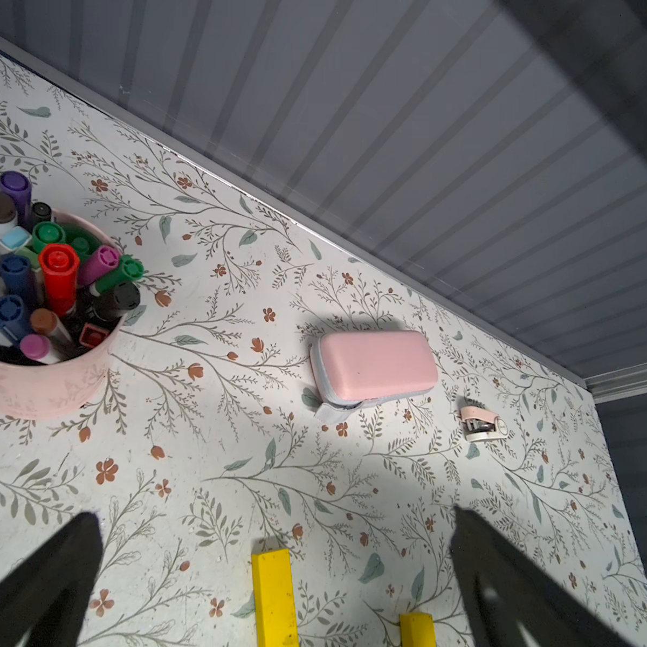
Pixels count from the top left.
Camera distance of the pink bucket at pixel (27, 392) (inches)? Digits only. -> 8.0
What move in the plane perpendicular to the gripper's axis makes the tool tip face the long yellow block at pixel (272, 564) head-on (inches)? Digits only. Count left and up as positive. -> (+0.0, -8.0)
Left of the end effector or right of it, where's the pink bucket? -> left
